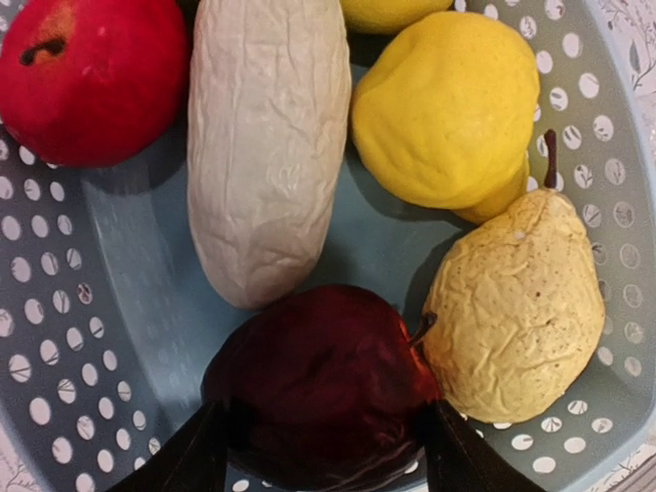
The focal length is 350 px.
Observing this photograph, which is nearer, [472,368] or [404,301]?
[472,368]

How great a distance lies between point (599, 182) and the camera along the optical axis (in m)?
0.095

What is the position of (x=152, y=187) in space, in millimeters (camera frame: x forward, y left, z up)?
(140, 76, 24)

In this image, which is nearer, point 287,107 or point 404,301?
point 287,107

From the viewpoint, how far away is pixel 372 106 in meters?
0.106

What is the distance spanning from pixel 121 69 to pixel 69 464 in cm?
12.3

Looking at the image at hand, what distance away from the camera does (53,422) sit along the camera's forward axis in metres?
0.078

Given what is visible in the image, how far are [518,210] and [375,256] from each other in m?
0.065

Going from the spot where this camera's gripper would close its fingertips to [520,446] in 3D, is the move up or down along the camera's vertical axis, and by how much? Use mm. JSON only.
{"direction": "down", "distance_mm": 24}

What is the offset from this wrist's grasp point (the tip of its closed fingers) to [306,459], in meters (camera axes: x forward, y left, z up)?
(-0.011, 0.005, -0.007)

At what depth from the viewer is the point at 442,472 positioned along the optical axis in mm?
75

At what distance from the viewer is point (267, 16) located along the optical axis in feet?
0.265

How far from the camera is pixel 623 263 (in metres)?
0.091

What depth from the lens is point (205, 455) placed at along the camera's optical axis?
0.073 metres

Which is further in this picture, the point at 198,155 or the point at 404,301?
the point at 404,301

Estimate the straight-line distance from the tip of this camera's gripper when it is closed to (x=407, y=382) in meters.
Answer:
0.026

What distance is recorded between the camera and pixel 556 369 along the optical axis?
3.45 inches

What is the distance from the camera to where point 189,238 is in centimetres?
14.3

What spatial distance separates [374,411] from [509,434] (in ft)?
0.228

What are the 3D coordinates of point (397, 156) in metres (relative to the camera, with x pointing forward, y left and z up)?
(0.105, -0.023, 0.026)

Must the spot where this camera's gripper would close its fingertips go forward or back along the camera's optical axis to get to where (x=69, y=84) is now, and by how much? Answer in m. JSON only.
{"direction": "back", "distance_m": 0.019}

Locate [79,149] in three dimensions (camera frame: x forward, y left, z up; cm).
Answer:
(8.9, 7.7, 2.9)

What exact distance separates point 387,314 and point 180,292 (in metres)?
0.091

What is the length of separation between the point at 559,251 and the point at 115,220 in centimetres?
17.3

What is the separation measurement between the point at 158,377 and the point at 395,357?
0.116 meters
